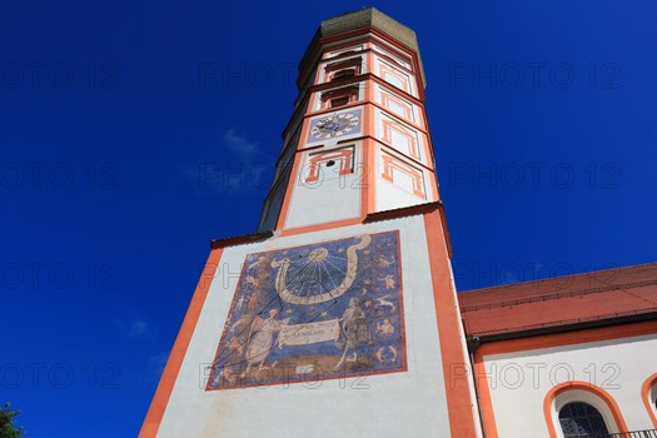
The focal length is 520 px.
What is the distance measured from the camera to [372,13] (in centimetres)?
1939

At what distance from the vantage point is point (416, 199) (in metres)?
12.1

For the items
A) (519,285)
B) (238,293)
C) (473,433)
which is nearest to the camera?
(473,433)

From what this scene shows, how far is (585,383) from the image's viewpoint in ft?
29.4

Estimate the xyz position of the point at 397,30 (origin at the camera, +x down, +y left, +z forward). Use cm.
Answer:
(-715, -261, 1962)

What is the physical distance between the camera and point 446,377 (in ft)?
22.6

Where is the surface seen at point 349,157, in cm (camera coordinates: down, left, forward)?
(-150, -51, 1249)

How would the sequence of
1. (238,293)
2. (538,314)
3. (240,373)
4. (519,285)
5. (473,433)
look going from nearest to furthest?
(473,433)
(240,373)
(238,293)
(538,314)
(519,285)

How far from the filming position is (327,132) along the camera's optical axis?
13947 millimetres

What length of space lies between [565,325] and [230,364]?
6168mm

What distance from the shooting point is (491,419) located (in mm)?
8705

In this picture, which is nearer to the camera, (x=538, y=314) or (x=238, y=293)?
(x=238, y=293)

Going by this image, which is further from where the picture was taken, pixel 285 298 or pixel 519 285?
pixel 519 285

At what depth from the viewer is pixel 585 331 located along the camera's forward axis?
9704 mm

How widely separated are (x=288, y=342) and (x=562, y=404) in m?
4.86

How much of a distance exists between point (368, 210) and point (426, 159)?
13.2 ft

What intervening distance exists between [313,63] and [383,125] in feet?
20.6

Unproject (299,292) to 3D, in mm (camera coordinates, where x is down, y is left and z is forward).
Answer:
(1266, 502, 9017)

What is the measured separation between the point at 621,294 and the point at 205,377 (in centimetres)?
911

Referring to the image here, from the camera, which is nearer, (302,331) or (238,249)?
(302,331)

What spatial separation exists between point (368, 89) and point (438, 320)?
30.3 ft

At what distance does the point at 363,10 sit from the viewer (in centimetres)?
1976

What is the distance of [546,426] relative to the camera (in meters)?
8.53
